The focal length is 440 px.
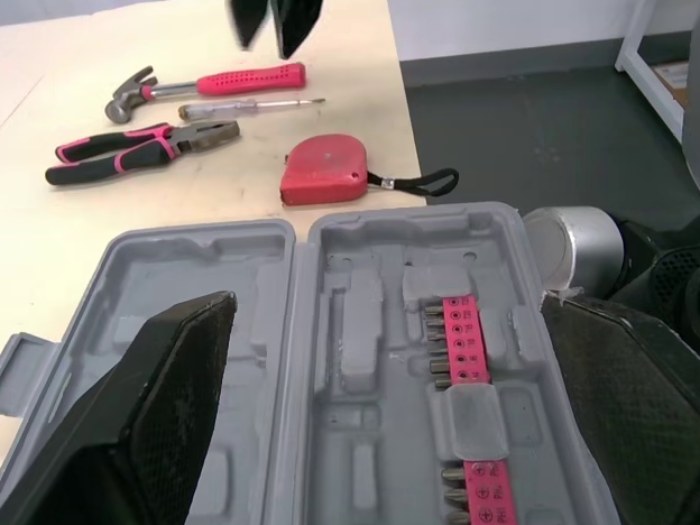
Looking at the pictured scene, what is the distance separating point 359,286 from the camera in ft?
0.75

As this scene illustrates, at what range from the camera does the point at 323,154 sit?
0.991 ft

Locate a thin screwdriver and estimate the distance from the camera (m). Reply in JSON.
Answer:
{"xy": [250, 106], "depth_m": 0.373}

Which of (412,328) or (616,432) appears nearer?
(616,432)

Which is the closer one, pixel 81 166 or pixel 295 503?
pixel 295 503

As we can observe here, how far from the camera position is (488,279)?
0.755 ft

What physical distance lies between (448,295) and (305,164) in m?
0.14

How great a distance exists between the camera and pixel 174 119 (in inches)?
15.40

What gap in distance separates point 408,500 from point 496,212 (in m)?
0.15

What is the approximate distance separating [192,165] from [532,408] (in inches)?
11.57

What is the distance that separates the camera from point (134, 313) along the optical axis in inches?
10.01

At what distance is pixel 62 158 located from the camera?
14.22 inches

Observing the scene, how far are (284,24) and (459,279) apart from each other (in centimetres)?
17.5

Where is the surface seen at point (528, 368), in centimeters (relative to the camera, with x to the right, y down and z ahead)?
(7.9, 4.7, 19.4)

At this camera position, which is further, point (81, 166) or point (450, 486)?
point (81, 166)

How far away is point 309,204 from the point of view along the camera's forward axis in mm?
299

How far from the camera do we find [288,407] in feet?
0.63

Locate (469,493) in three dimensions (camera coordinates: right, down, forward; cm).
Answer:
(4.5, 8.7, 16.6)
